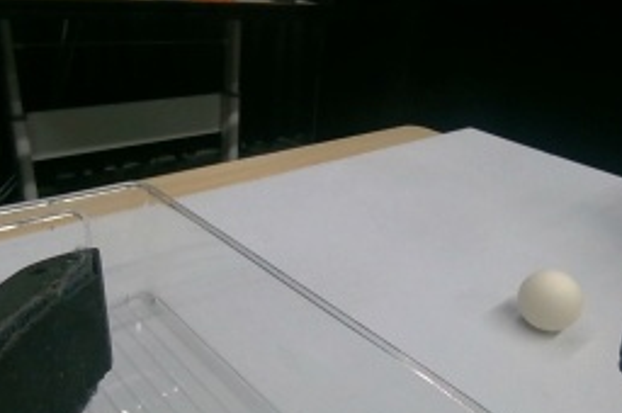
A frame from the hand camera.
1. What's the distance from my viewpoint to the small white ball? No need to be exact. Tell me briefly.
Its depth is about 13 in.
